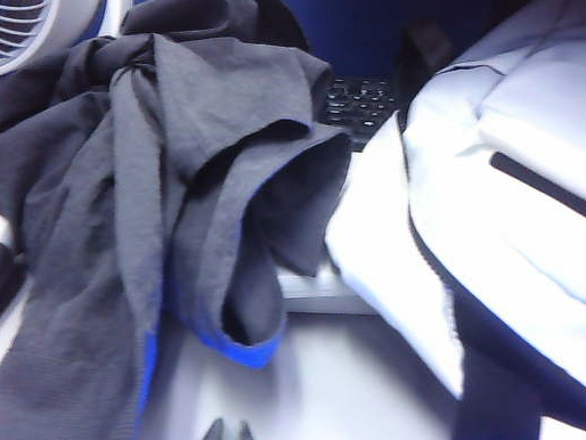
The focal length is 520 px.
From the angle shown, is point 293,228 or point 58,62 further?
point 58,62

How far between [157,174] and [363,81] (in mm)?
391

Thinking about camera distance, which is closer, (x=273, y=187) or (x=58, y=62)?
(x=273, y=187)

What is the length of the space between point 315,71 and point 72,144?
0.175m

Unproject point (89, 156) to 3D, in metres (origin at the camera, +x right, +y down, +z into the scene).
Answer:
(-0.124, -0.039, 0.314)

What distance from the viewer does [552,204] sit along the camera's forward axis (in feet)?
0.854

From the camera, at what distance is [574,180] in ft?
0.842

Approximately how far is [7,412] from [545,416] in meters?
0.259

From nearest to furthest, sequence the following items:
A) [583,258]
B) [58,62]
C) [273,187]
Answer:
[583,258], [273,187], [58,62]

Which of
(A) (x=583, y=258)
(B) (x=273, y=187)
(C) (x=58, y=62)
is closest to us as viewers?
(A) (x=583, y=258)

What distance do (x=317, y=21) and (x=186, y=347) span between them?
1.617 feet

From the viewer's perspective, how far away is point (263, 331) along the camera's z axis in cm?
27.3

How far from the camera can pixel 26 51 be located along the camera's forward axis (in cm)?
44.5

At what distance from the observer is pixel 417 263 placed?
28.8 cm

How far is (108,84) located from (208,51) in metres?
0.078

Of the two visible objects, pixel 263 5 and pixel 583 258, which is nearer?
pixel 583 258

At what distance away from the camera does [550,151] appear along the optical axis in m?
0.264

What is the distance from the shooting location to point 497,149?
0.927ft

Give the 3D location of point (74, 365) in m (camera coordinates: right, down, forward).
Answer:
(-0.111, 0.074, 0.262)

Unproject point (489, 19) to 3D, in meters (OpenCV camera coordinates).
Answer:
(0.237, -0.242, 0.634)

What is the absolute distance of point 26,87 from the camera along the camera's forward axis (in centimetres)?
40.3

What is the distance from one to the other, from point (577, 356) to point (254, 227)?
0.575 ft

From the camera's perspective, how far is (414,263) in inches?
11.32
